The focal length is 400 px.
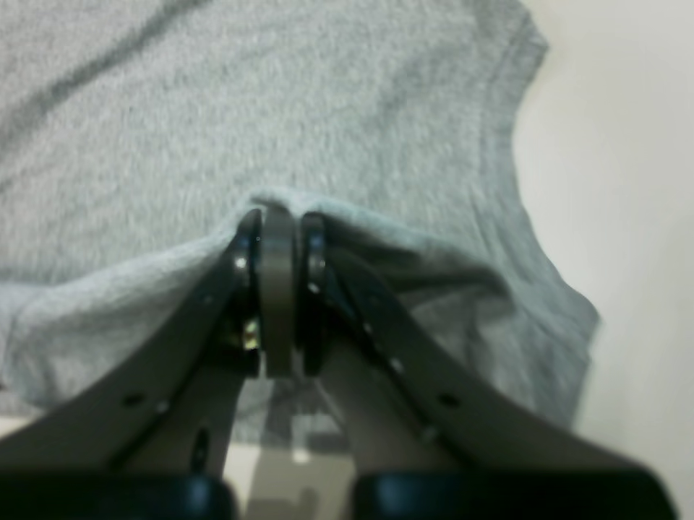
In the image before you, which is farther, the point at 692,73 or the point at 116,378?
the point at 692,73

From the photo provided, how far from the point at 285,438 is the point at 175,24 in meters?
0.25

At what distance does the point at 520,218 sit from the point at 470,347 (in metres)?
0.08

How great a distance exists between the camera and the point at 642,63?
0.789 feet

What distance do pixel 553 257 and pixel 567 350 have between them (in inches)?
2.02

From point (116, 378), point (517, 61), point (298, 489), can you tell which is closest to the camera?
point (116, 378)

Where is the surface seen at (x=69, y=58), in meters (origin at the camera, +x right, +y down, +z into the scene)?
(-0.173, -0.125, 0.231)

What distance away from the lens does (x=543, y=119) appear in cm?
23.1

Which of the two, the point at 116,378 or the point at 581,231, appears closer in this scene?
the point at 116,378

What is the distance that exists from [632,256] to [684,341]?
47mm

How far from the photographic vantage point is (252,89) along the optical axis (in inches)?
9.10

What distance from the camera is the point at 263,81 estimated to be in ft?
0.76

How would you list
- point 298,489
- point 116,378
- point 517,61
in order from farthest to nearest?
point 517,61 > point 298,489 > point 116,378

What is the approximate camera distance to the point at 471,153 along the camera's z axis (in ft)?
0.72

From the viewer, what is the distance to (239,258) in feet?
0.30

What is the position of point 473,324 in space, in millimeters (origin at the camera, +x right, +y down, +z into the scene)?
(55, 28, 179)

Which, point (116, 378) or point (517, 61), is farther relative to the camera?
point (517, 61)

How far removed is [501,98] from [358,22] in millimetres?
97

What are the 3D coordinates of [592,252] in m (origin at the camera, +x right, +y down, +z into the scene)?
(0.125, -0.004, 0.214)

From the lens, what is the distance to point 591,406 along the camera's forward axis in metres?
0.20

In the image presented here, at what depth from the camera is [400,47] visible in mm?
238

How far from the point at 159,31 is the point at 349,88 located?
12.7 centimetres

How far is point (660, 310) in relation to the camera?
0.21 meters
